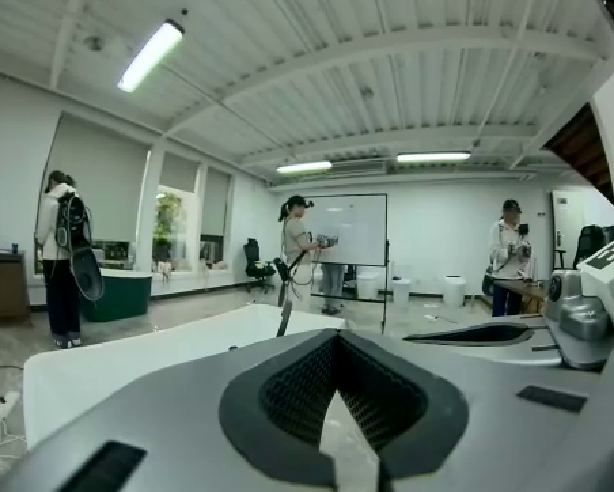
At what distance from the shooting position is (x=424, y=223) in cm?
384.8

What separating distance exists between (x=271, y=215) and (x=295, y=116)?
3135mm

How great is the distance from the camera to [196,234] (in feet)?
12.193

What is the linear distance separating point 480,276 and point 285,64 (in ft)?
15.734

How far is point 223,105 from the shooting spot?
212.4 centimetres

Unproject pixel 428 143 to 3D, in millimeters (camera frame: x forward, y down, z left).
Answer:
(2883, -1758, -2051)

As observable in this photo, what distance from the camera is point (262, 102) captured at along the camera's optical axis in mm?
2355

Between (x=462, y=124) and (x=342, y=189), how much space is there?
2.860 m

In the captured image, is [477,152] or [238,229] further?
[238,229]

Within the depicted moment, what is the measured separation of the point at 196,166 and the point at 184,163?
0.271 m

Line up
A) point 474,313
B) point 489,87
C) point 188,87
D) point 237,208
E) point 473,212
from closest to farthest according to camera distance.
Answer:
point 489,87 < point 188,87 < point 474,313 < point 473,212 < point 237,208

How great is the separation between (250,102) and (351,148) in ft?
5.554

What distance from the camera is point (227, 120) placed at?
2774 mm

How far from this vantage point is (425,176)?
3.549 meters

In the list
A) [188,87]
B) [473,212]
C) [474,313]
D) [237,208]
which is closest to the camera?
[188,87]

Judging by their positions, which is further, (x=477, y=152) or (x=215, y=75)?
(x=477, y=152)

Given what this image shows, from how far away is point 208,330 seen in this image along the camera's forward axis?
1.143m

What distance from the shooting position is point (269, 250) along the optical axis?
5.480m

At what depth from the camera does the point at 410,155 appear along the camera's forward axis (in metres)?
2.760

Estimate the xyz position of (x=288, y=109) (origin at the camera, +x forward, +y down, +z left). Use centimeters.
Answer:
(247.7, -185.2, 29.4)

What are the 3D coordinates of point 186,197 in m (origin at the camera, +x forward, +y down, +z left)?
(3.583, -0.866, 2.268)

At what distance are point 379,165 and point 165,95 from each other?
12.087 feet

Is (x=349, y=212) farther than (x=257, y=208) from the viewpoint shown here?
No
